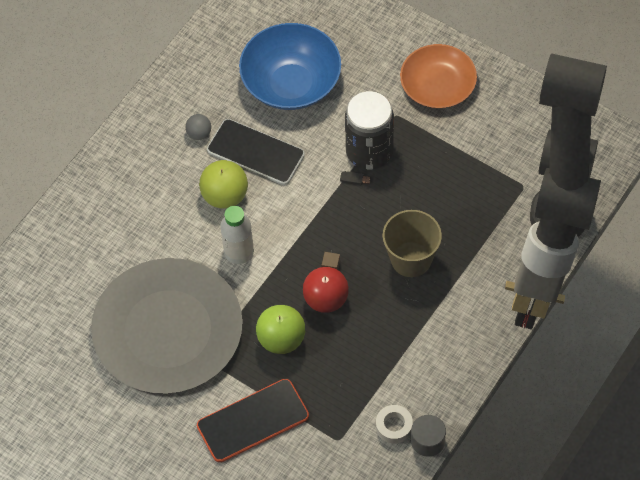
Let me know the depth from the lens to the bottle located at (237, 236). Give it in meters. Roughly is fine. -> 3.1
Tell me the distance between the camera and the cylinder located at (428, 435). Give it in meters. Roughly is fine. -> 3.0
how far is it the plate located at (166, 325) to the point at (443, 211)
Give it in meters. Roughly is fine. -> 0.5
